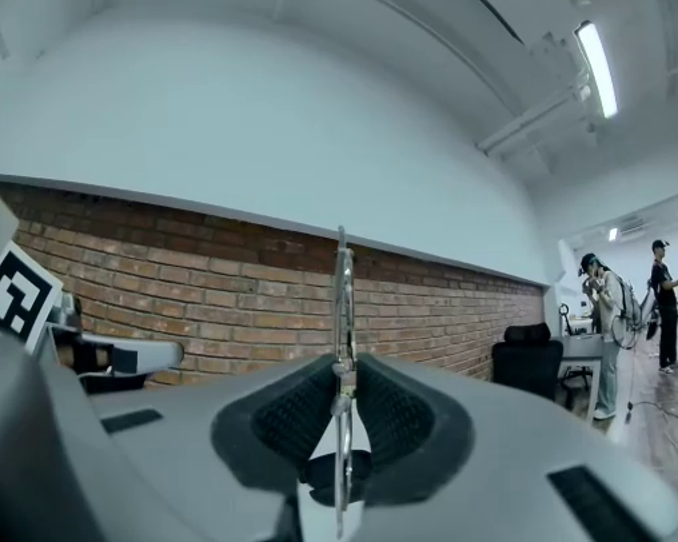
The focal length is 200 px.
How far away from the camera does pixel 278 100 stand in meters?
0.722

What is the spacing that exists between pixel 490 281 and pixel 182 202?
2.014 metres

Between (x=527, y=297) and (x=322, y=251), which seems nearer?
(x=322, y=251)

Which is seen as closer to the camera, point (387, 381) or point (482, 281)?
point (387, 381)

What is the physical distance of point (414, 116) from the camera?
1.170m

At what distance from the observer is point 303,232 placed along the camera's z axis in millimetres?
841

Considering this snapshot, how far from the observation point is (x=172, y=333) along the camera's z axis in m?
0.573

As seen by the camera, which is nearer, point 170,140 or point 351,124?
point 170,140

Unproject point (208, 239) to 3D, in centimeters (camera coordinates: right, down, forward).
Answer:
(-49.1, -11.1, 67.7)

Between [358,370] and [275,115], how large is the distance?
3.232 feet

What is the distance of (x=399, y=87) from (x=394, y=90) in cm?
12.0

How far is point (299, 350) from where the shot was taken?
75.3cm

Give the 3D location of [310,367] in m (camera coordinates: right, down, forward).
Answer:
(-0.014, 0.047, 0.093)

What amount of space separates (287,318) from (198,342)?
0.335 metres

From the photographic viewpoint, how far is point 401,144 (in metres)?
1.021

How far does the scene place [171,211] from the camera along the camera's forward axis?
62.4 cm

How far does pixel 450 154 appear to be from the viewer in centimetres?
127.7

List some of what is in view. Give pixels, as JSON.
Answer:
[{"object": "glasses", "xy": [343, 302]}]
